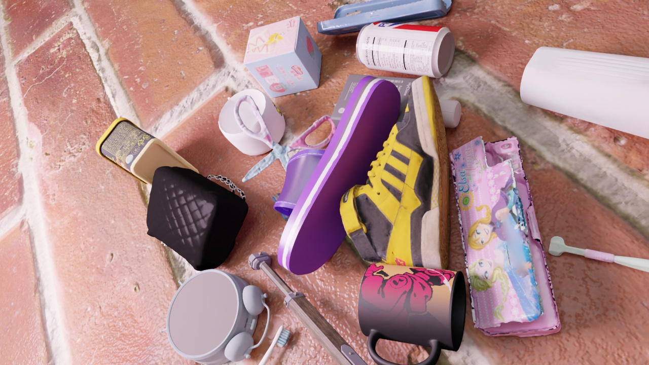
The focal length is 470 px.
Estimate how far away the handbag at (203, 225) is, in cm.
70.8
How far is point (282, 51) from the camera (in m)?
0.736
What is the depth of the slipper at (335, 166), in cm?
60.9
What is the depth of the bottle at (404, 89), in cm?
66.2
